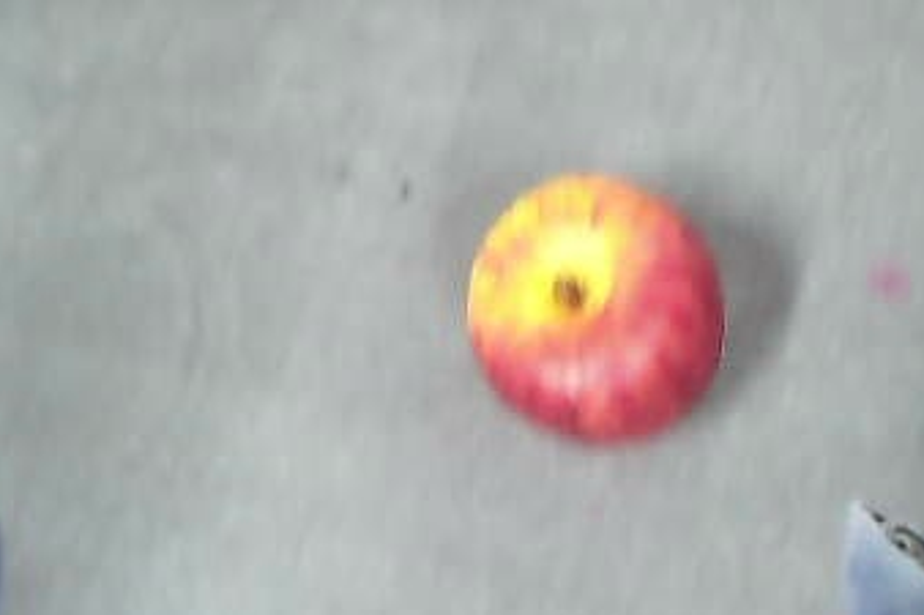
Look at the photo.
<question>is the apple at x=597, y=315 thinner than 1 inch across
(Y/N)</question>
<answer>N</answer>
